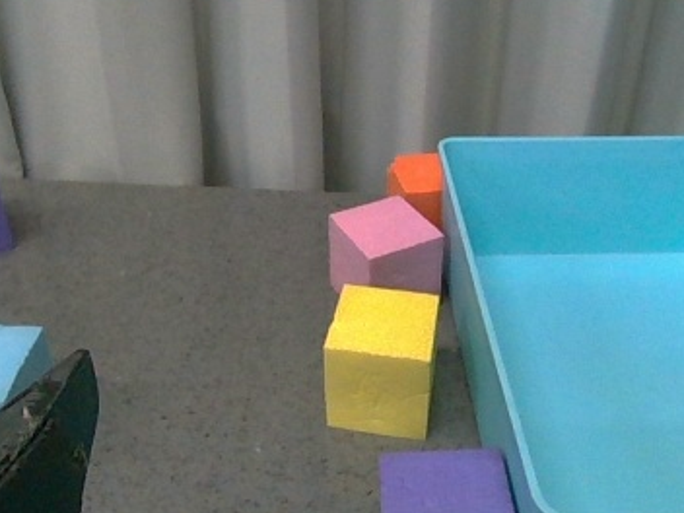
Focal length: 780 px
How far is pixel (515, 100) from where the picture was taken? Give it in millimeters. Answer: 702
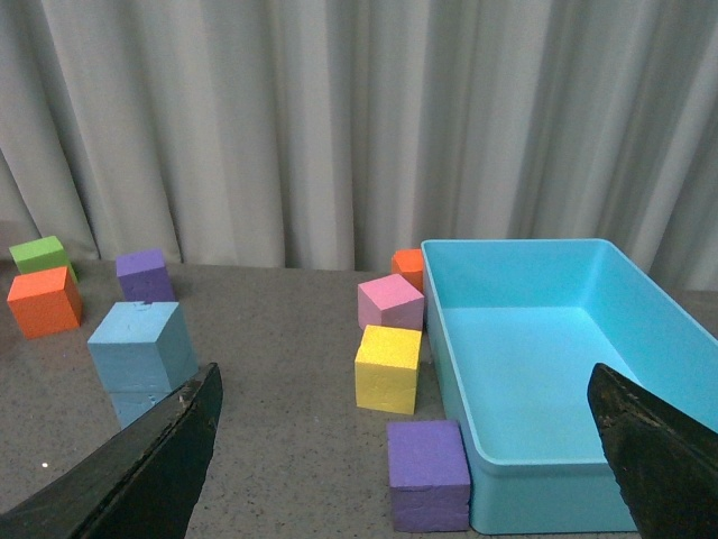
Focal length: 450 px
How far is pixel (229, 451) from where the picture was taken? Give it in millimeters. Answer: 412
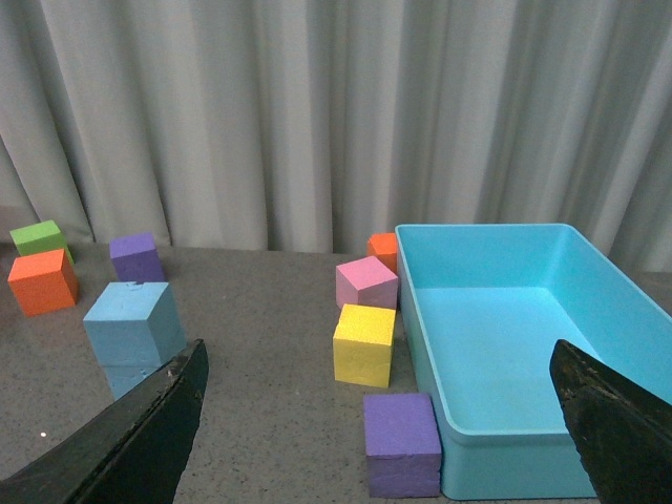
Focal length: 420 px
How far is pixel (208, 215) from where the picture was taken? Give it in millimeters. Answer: 692
